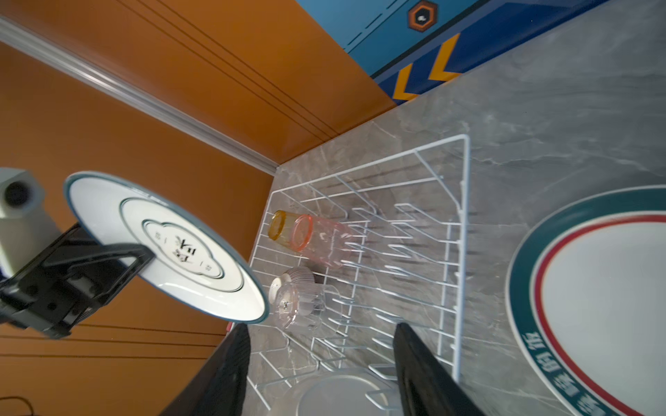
If this photo were mirrored left to right, would the plate at [197, 269] end up on the right half?
Answer:
yes
Measuring x from the photo's centre, increasing to the right, is the plate at [197, 269]'s horizontal error negative or positive?
Answer:
negative
